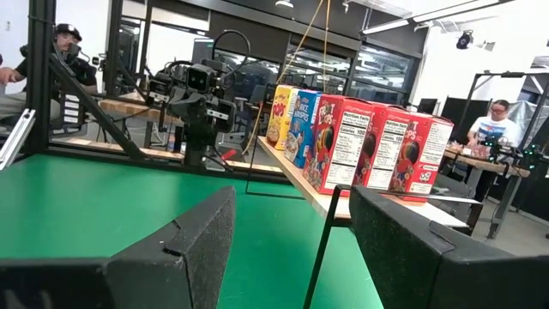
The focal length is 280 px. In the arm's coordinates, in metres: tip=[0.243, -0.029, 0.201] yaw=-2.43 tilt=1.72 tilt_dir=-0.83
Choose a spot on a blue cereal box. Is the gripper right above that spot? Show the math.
Blue cereal box: at (300, 137)
Spot straight below the gripper: below the picture
Gap right in the picture: about 0.045 m
Gap up in the picture: about 0.361 m
Picture right, in the arm's axes = (cos(yaw), sin(yaw)) = (cos(-2.43), sin(-2.43)) = (-0.757, -0.653)
Picture up, in the arm's axes = (-sin(yaw), cos(yaw)) = (0.653, -0.757)
Move = gap right * picture right + gap up * picture up = 0.045 * (-0.757, -0.653) + 0.361 * (0.653, -0.757) = (0.202, -0.303) m
Target = tip + move = (0.243, -0.029) + (0.202, -0.303) = (0.445, -0.332) m
Length of the move = sqrt(0.202^2 + (-0.303)^2) = 0.364 m
Lined up (within 0.02 m)? 0.364 >= 0.02, so no
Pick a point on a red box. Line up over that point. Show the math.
Red box: at (344, 114)
Spot straight below the gripper: below the picture
Gap right in the picture: about 0.070 m
Gap up in the picture: about 0.228 m
Picture right, in the arm's axes = (cos(yaw), sin(yaw)) = (cos(-2.43), sin(-2.43)) = (-0.757, -0.653)
Picture up, in the arm's axes = (-sin(yaw), cos(yaw)) = (0.653, -0.757)
Move = gap right * picture right + gap up * picture up = 0.070 * (-0.757, -0.653) + 0.228 * (0.653, -0.757) = (0.096, -0.218) m
Target = tip + move = (0.243, -0.029) + (0.096, -0.218) = (0.339, -0.247) m
Length of the move = sqrt(0.096^2 + (-0.218)^2) = 0.238 m
Lined up before the move (within 0.02 m)? 0.238 >= 0.02, so no
